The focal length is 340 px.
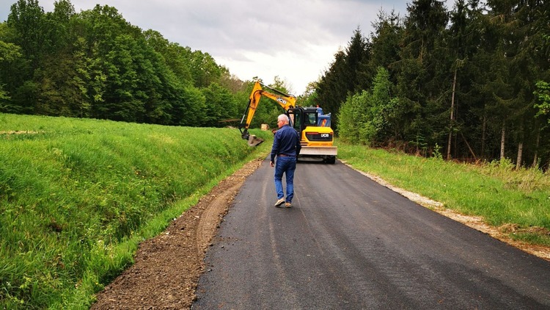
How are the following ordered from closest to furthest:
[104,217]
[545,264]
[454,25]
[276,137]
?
[545,264] < [104,217] < [276,137] < [454,25]

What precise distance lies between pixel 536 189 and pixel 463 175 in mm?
3150

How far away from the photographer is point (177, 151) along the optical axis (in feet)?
47.8

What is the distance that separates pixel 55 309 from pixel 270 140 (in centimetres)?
4084

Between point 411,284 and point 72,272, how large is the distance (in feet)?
14.6

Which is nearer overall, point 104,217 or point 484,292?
point 484,292

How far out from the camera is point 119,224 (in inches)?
277

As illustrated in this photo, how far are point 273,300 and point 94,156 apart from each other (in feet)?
23.0

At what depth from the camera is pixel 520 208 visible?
27.5 ft

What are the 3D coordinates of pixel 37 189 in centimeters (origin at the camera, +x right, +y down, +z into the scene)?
(-417, 61, 600)

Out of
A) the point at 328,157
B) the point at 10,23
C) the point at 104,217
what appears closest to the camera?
the point at 104,217

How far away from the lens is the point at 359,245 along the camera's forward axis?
17.8 feet

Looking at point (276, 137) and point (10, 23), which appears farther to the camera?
point (10, 23)

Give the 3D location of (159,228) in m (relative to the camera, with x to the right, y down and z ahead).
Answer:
(-2.14, 1.36, 6.32)

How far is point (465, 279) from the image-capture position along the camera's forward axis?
4.22m

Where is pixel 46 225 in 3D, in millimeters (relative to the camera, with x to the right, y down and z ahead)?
(-3614, 1120, 5402)

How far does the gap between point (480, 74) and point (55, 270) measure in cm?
2760

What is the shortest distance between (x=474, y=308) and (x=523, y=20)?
78.0 ft

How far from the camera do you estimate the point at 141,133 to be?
51.9 feet

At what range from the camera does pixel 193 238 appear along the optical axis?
18.8ft

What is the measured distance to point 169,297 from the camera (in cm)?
370

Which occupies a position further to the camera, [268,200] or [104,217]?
[268,200]

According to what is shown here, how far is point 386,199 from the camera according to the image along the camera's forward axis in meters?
9.48
